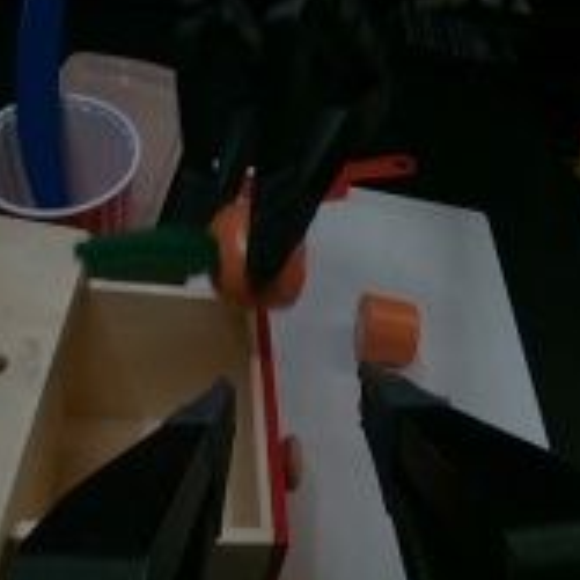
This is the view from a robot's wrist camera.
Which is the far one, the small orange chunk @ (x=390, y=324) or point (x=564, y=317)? point (x=564, y=317)
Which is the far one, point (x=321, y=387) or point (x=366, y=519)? point (x=321, y=387)
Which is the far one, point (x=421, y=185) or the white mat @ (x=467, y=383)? point (x=421, y=185)
